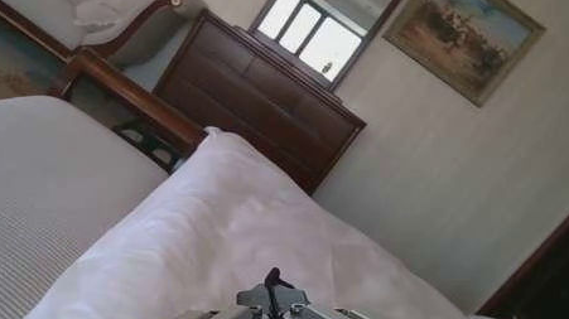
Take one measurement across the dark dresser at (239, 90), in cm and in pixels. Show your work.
Real size ≈ 113.1 cm
Edges: (180, 49), (338, 158)
Apparent size = √((338 - 180)² + (158 - 49)²) = 192 px
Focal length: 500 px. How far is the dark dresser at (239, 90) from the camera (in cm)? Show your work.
Distance = focal length × real size / apparent size = 500 × 113.1 / 192 = 294.5 cm
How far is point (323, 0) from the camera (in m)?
3.19
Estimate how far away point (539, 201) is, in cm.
337.5
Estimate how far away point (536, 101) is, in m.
3.23
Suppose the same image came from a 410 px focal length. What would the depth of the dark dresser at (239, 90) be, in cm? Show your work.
Distance = focal length × real size / apparent size = 410 × 113.1 / 192 = 241.5 cm
